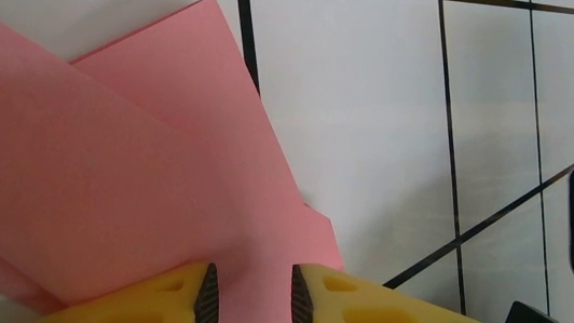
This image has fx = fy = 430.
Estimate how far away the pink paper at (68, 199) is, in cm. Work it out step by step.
True size ~ 3.5 cm
Edge pixels: (21, 271), (132, 104)
Size in pixels = sqrt((132 - 21)**2 + (271 - 104)**2) = 201 px
Depth = focal length * true size / size in pixels = 430 * 3.5 / 201 = 7.5 cm
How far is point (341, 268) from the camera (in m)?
0.122
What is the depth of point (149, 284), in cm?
7.9
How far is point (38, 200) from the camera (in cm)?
7.4
